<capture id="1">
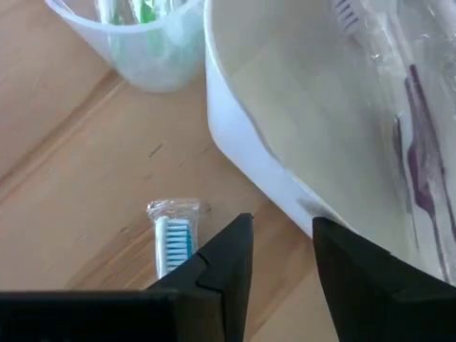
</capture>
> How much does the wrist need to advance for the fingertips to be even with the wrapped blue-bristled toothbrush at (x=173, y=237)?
0.029m.
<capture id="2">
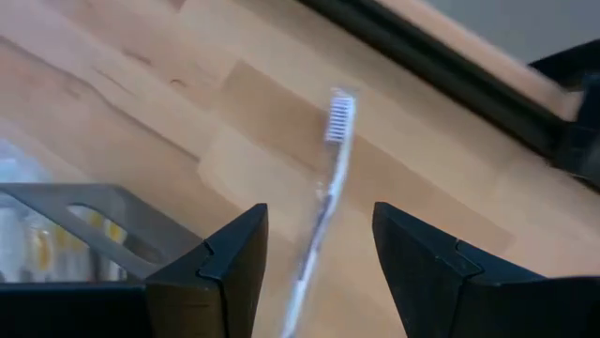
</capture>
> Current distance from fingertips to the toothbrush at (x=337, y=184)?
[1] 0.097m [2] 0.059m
[1] 0.097m
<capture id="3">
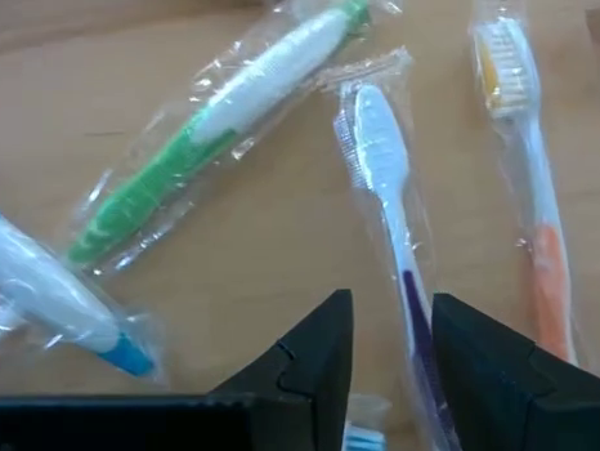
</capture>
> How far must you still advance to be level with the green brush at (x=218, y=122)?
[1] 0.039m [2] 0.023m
[1] 0.039m
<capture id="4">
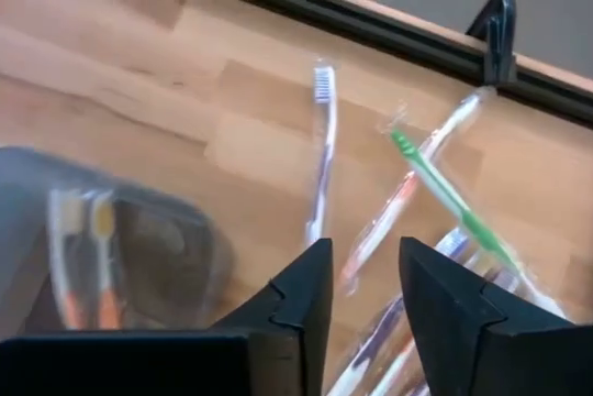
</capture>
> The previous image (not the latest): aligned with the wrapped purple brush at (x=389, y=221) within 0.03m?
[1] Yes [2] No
[1] Yes
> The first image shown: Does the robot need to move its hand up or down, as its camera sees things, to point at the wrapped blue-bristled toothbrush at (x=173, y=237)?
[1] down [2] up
[1] down
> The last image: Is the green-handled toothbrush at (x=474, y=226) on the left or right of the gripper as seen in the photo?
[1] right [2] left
[1] right
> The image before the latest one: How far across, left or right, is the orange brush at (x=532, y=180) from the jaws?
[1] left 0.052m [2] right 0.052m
[2] right 0.052m
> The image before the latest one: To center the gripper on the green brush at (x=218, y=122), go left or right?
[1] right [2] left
[2] left
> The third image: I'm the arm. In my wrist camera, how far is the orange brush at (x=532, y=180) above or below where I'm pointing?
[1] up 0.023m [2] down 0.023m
[1] up 0.023m
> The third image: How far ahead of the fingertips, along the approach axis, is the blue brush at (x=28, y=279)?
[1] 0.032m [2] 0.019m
[2] 0.019m
